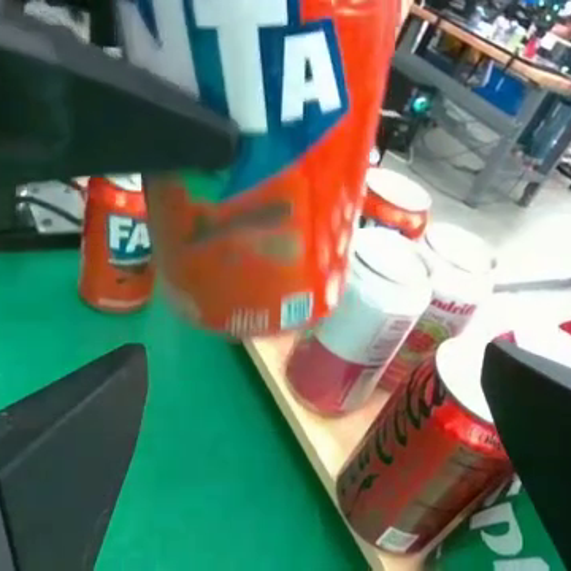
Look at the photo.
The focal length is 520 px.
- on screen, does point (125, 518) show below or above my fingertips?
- below
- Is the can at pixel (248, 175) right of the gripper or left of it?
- left
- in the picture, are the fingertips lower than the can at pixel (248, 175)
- yes
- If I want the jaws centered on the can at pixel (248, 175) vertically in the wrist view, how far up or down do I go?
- up 1.5 in
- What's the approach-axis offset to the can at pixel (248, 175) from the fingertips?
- 0.7 in
